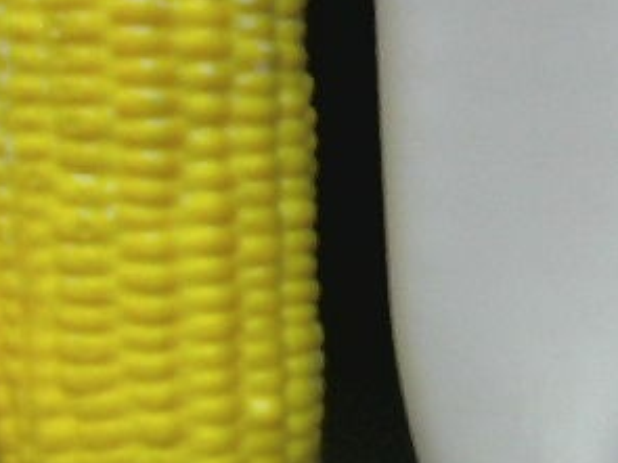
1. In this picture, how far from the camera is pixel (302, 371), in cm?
14.8 centimetres
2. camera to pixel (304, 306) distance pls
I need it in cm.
14.7 centimetres
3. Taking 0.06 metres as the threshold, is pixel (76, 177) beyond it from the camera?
yes
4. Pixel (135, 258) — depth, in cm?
13.4 centimetres
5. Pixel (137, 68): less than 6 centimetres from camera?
no
